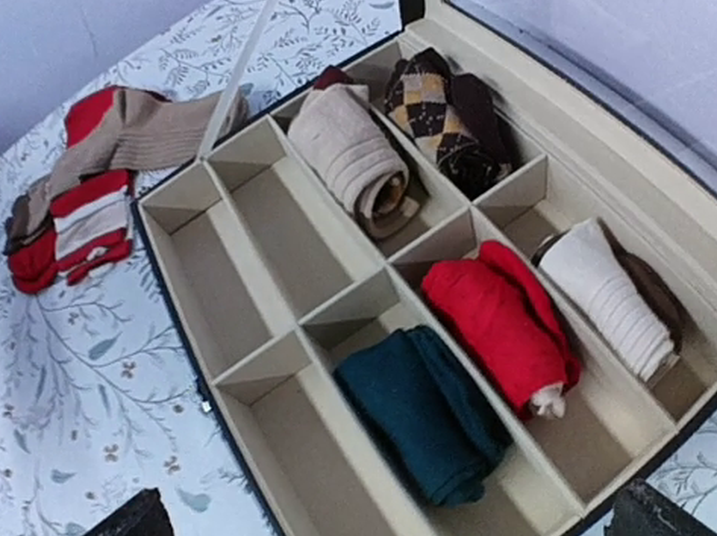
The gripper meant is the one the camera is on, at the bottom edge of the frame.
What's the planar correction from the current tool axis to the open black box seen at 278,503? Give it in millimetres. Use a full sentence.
The gripper should go 53 millimetres to the left and 118 millimetres down.
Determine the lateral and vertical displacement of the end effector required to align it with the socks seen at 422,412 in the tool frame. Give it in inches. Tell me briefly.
Move 0.6 inches to the right and 3.0 inches down.
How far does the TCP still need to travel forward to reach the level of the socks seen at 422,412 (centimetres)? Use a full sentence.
The approach-axis offset between the TCP and the socks seen at 422,412 is 11.7 centimetres.
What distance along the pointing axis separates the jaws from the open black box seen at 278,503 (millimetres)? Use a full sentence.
In the pointing direction, the distance still to close between the jaws and the open black box seen at 278,503 is 94 millimetres.
